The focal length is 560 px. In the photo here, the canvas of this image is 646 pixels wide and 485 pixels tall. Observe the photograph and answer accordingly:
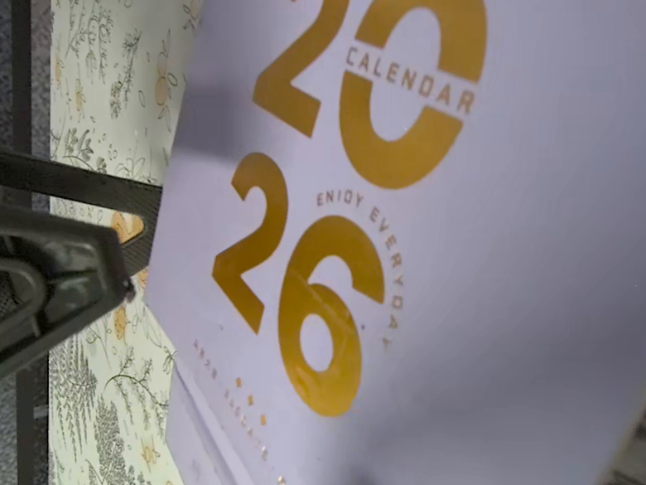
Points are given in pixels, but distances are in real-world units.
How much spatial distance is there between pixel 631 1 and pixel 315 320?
0.083 metres

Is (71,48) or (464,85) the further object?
(71,48)

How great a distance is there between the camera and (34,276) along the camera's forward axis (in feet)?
0.369

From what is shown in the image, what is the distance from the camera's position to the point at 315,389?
0.414ft

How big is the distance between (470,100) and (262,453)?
0.104 m

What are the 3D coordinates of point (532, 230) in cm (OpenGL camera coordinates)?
(3.1, 0.2, -7.8)

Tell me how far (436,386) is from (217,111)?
0.103 metres

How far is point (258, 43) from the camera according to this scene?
14.4cm

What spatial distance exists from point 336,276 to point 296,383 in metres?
0.031

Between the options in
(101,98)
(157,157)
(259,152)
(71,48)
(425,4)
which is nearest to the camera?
(425,4)

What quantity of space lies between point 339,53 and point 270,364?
7.2cm

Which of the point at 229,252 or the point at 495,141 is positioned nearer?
the point at 495,141

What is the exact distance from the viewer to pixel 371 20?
10.7 centimetres

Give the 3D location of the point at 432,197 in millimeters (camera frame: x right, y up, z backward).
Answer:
(19, 7, -94)

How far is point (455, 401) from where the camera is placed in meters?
0.090

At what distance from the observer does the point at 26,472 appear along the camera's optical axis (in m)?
0.546

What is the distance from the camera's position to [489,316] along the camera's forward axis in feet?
0.278

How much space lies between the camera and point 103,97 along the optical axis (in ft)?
1.020

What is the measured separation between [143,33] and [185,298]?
12.8 centimetres

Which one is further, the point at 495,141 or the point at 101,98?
the point at 101,98

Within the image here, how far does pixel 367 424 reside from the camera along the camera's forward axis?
111 mm

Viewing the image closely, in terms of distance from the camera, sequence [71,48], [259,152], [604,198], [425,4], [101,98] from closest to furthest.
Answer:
[604,198] < [425,4] < [259,152] < [101,98] < [71,48]

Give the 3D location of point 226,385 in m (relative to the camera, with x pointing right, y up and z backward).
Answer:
(-0.027, -0.040, -0.166)
